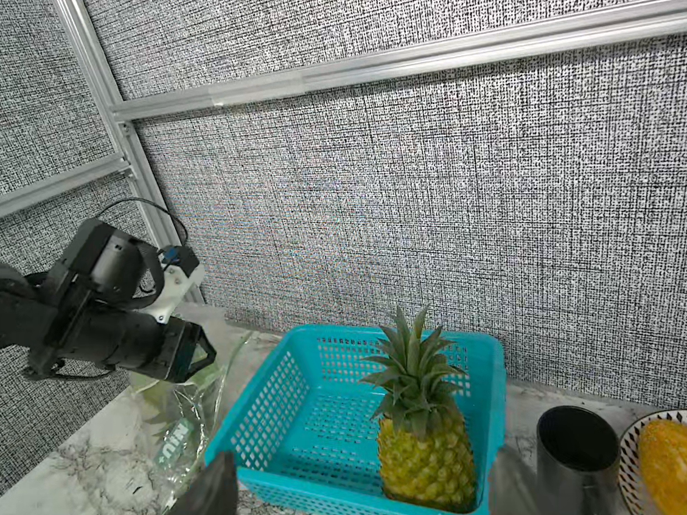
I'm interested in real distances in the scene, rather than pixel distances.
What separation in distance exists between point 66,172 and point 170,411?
0.48 metres

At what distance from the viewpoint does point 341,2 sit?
0.54 m

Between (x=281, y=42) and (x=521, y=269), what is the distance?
481mm

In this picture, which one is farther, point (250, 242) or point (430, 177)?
point (250, 242)

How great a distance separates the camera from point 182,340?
47.2 centimetres

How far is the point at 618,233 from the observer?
503 mm

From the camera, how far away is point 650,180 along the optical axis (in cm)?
45.9

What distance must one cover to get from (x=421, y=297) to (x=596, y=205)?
30.7 centimetres

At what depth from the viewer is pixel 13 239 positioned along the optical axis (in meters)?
0.75

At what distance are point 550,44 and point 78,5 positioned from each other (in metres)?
0.83

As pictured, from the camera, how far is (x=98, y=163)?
2.765ft

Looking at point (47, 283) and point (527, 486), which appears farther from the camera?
point (47, 283)

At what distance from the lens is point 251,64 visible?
0.66 meters

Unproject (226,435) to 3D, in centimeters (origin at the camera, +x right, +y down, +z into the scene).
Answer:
(-15.5, 22.1, 56.4)

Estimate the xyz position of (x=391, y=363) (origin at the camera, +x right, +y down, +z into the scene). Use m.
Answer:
(0.051, 0.103, 0.429)

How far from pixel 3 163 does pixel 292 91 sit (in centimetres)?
53.3

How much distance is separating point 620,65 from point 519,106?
0.11 m

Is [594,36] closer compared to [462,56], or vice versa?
[594,36]

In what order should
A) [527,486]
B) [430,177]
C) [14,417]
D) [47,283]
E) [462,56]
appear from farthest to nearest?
[14,417] > [430,177] > [462,56] > [47,283] > [527,486]

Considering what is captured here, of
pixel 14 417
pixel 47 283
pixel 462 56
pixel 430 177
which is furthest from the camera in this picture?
pixel 14 417

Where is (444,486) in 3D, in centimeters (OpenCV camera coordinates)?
(10.8, 22.6, 43.6)

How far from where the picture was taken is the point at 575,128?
47.3 centimetres

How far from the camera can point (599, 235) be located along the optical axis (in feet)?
1.69
